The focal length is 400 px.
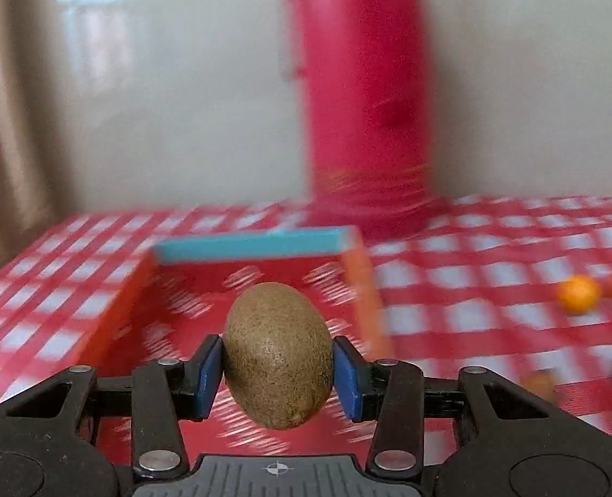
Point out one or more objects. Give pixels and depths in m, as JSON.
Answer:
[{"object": "shallow box", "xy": [256, 246], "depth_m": 0.321}, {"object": "brown kiwi", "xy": [278, 354], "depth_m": 0.129}]

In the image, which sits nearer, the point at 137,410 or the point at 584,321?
the point at 137,410

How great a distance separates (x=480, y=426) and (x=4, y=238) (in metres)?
0.700

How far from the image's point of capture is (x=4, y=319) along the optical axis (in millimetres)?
325

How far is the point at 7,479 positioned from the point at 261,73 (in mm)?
533

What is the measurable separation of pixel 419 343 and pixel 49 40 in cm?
68.1

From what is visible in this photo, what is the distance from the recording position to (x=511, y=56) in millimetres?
450

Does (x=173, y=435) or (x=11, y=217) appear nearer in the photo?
(x=173, y=435)

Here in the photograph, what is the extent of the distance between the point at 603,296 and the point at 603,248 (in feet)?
0.329

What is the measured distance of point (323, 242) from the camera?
313 millimetres

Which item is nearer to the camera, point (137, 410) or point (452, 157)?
point (137, 410)

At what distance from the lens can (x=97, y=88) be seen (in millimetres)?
529

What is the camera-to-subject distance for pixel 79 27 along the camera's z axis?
0.485m

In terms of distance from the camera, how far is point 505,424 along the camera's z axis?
69 millimetres

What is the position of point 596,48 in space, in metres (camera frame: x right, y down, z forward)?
(0.429, -0.287, 0.416)

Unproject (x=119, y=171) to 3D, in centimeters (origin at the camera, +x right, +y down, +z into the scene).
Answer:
(-29.7, -12.4, 58.7)

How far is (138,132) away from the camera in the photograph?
555mm

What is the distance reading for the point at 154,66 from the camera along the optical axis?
0.508 metres
